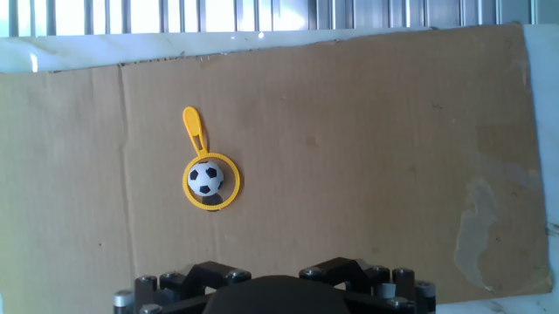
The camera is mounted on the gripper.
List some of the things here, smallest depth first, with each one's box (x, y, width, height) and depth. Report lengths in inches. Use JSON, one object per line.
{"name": "soccer ball", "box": [188, 161, 36, 35], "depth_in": 15.2}
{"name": "yellow plastic ring wand", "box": [183, 106, 58, 105], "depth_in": 16.3}
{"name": "brown cardboard sheet", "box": [0, 24, 551, 289], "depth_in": 16.4}

